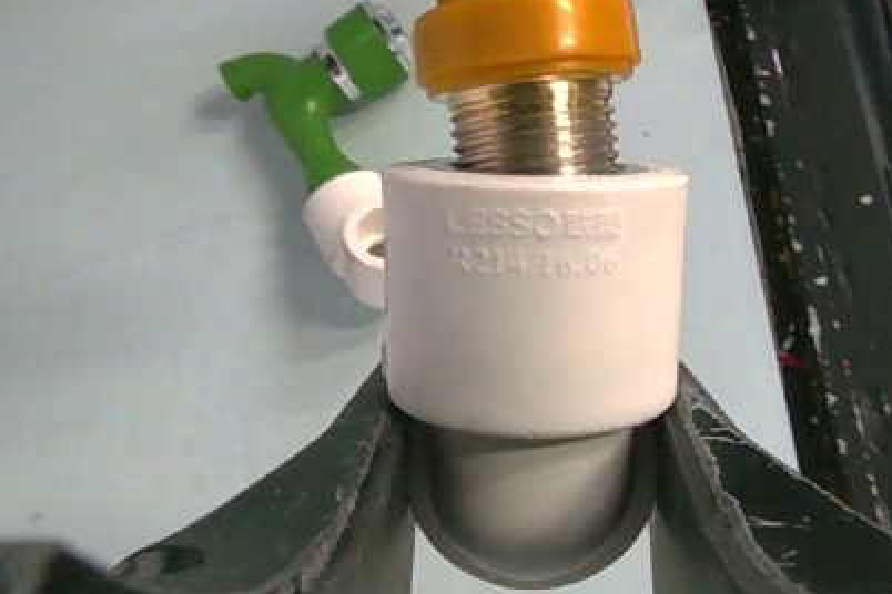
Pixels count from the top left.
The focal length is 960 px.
Operator: Compute the depth of the green tap at pixel x=318, y=85 in camera coordinates.
Robot: roughly 41.9 centimeters
Operator: How wide should I open the fingers to get around the white elbow fitting at pixel x=533, y=260?
Robot: roughly 3.7 centimeters
